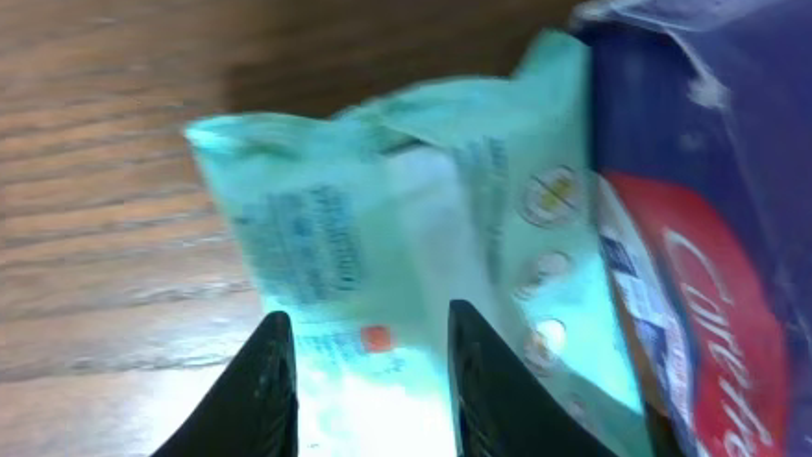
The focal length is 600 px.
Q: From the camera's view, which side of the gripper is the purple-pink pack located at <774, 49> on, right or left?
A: Right.
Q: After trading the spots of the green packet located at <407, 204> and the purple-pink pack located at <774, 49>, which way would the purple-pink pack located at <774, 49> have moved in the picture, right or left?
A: Left.
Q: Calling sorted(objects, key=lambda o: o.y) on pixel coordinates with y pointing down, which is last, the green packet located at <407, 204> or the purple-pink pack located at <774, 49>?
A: The green packet.
